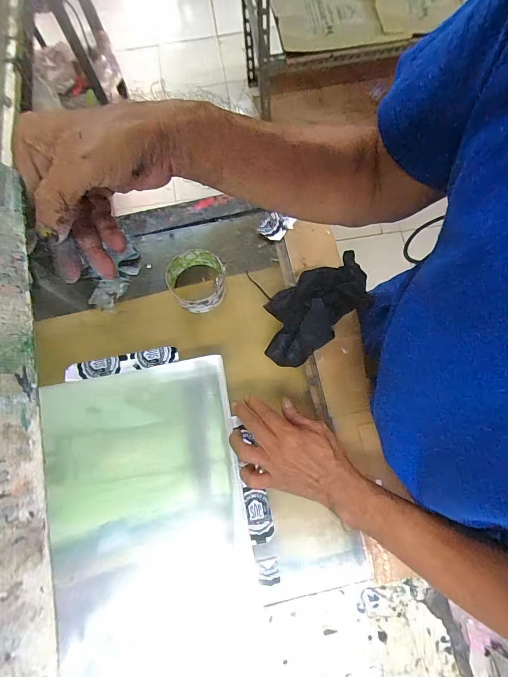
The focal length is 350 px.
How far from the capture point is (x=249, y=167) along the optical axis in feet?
0.924

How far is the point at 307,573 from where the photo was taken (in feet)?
1.421

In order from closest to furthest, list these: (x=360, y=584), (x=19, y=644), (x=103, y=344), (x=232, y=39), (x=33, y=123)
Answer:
(x=19, y=644), (x=33, y=123), (x=360, y=584), (x=103, y=344), (x=232, y=39)

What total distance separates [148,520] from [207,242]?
0.485 meters

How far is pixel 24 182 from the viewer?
23.2cm

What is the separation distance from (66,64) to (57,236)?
4.678 ft

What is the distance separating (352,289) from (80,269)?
1.108 feet

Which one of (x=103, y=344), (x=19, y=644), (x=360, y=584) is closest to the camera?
(x=19, y=644)

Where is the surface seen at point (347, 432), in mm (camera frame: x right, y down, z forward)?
(127, 127, 476)

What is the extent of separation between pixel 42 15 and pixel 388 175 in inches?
50.44

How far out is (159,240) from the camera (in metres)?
0.549

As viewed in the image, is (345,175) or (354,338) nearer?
(345,175)

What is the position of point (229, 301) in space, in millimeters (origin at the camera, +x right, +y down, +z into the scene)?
(-38, -57, 551)

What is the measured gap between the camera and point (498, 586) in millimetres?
290

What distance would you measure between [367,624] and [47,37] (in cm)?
169.9

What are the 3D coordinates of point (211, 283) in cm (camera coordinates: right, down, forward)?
(-6.8, -8.8, 55.8)

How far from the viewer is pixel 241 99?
1.591 metres

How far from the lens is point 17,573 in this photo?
0.164 m

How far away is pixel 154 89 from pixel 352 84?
91.7 centimetres

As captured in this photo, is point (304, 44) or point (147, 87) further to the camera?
point (147, 87)

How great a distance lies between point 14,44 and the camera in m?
0.724

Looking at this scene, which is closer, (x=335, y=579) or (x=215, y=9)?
(x=335, y=579)

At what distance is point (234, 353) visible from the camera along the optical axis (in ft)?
1.800
